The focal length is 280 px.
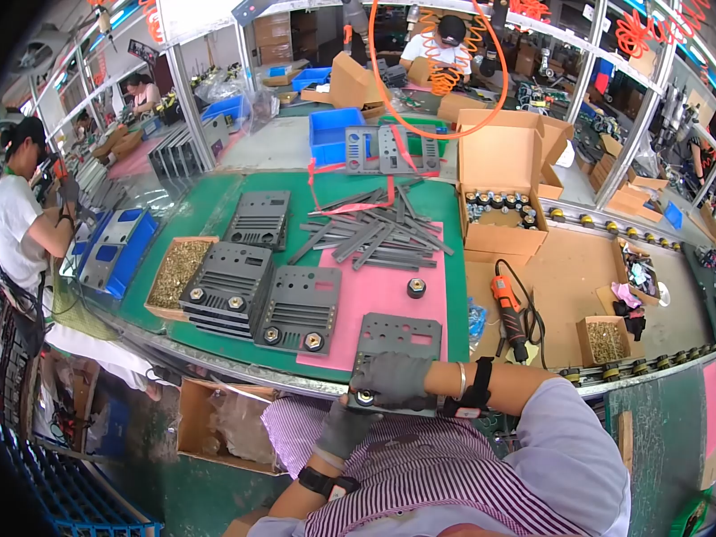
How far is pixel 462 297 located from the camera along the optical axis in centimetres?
54.7

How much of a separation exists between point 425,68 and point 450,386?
63.71 inches

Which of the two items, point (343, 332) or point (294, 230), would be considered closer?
point (343, 332)

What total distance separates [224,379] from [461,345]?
0.69 metres

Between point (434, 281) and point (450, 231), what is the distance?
0.539 feet

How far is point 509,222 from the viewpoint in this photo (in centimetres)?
63.2

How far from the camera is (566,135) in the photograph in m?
0.61

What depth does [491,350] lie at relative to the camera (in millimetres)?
547

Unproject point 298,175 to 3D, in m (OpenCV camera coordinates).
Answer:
(-0.196, -0.300, 0.845)

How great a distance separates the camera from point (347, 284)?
1.905ft

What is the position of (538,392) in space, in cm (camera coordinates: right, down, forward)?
(22.9, 16.3, 27.2)

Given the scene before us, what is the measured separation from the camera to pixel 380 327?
51.2cm

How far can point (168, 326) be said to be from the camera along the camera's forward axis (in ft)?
1.79

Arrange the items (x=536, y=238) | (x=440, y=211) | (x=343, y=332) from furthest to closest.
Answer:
(x=440, y=211), (x=536, y=238), (x=343, y=332)

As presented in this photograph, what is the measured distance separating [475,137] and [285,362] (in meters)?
0.69

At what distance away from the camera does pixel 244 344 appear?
1.635 feet

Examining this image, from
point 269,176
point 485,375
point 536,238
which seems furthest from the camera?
point 269,176

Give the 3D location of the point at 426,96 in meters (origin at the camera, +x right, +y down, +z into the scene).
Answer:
(0.330, -0.875, 1.170)

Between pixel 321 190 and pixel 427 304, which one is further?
pixel 321 190

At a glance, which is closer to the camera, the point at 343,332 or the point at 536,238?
the point at 343,332

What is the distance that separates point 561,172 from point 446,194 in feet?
2.05

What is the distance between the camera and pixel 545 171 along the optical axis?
0.80m

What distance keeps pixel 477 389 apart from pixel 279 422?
436 millimetres
